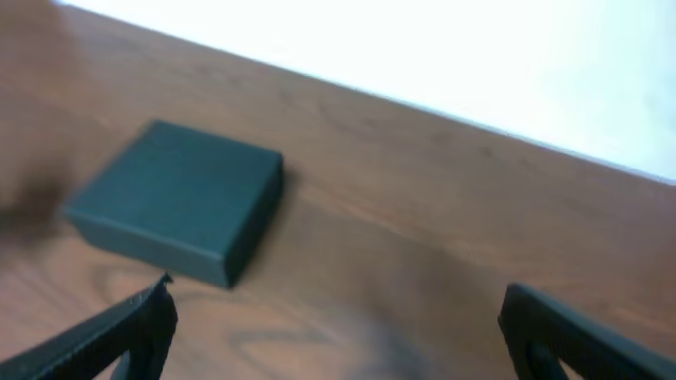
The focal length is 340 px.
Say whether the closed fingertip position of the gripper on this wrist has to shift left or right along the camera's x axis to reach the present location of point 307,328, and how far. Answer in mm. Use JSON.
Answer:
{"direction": "left", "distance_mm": 31}

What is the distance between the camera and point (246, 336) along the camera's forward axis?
1.271 ft

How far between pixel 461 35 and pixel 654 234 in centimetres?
46.7

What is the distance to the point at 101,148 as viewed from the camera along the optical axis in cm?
56.0

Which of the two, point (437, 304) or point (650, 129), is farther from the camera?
point (650, 129)

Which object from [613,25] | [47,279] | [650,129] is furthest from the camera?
[650,129]

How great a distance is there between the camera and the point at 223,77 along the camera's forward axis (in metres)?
0.735

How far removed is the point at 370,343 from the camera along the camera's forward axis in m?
0.396

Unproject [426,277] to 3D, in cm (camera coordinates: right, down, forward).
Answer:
(12.3, 12.0, 46.2)

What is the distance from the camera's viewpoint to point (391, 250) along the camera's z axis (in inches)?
19.13

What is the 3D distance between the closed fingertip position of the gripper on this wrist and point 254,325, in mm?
339

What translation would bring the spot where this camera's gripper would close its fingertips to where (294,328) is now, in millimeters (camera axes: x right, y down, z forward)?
(-47, 129, 304)

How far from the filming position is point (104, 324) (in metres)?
0.069

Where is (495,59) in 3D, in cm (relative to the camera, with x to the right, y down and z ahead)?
(29.9, -23.9, 63.3)

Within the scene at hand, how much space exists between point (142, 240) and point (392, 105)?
54.4cm

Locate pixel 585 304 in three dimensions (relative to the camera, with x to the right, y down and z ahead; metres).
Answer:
(0.339, 0.157, 0.458)

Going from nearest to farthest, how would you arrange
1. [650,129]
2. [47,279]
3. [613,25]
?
1. [47,279]
2. [613,25]
3. [650,129]

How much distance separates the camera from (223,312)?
402mm

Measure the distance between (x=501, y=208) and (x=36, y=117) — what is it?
811 mm

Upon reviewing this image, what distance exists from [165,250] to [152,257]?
0.119ft

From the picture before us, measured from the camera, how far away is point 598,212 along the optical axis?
1.893 feet

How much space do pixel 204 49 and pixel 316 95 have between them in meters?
0.315

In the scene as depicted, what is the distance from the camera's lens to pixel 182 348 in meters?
0.372

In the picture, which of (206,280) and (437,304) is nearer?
(206,280)

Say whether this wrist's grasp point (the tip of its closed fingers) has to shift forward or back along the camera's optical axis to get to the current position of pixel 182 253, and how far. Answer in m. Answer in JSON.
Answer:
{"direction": "forward", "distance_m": 0.279}

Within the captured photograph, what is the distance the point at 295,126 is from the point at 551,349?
23.91 inches

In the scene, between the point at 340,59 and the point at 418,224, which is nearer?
the point at 418,224
